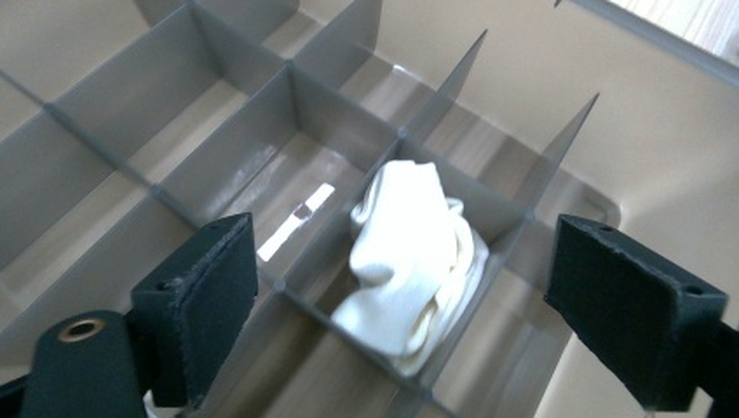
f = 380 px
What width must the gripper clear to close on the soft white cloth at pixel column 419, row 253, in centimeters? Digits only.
5.4
